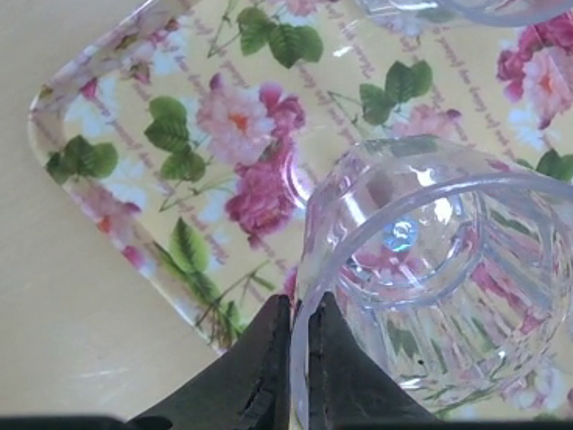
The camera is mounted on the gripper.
Q1. Which one is less deep in the scene, the spot at 284,179 or the spot at 413,259?
A1. the spot at 413,259

Q2. Which one is less deep in the scene, the spot at 327,136 or the spot at 502,329?
A2. the spot at 502,329

Q3. i need the depth for the spot at 145,232
[centimetres] Roughly is fine.
A3. 26 cm

